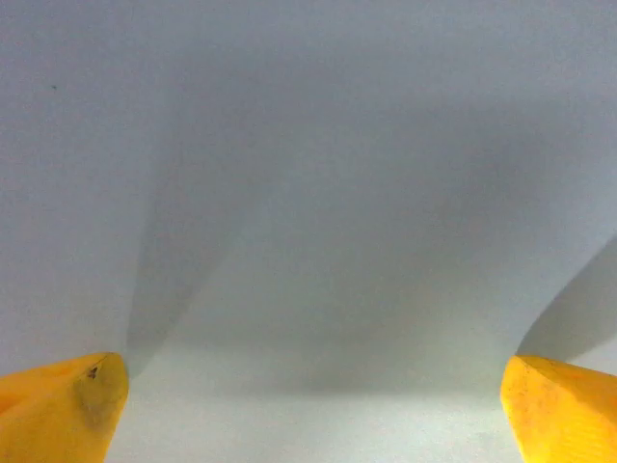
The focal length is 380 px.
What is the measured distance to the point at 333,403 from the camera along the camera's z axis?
0.099m

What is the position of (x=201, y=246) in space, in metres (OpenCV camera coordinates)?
(-0.025, 0.003, 0.087)

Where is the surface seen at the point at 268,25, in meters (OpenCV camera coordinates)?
(-0.008, -0.040, 0.074)

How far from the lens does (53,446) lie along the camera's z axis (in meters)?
0.070

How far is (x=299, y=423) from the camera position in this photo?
3.96 inches

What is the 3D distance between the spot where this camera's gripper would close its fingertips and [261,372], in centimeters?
1.5

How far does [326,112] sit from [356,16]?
0.019m

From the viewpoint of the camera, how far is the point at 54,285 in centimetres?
9.1

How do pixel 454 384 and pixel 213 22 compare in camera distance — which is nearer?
pixel 213 22

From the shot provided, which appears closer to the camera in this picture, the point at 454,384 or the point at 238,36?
the point at 238,36

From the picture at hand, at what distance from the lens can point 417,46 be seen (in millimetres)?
74

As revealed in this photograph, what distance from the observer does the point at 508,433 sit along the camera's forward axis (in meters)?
0.100

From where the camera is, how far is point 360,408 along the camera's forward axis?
0.324ft

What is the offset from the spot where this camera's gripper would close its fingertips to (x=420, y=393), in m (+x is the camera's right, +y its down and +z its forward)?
(0.028, 0.012, 0.002)

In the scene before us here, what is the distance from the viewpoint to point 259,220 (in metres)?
0.085

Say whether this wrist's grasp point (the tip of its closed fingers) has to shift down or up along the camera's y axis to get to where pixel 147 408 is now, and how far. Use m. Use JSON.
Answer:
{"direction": "down", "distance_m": 0.018}

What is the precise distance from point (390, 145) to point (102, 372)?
0.082 m

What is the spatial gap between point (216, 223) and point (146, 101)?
2.9 centimetres

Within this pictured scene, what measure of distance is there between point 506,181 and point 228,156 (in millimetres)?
60

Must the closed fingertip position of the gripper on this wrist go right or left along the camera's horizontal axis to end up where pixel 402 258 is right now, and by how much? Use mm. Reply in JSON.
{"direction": "right", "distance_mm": 20}

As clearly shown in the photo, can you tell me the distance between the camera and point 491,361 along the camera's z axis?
0.094 metres

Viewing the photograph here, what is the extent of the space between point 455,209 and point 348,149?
27 millimetres

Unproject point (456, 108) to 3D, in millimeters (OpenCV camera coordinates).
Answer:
(30, -25, 78)
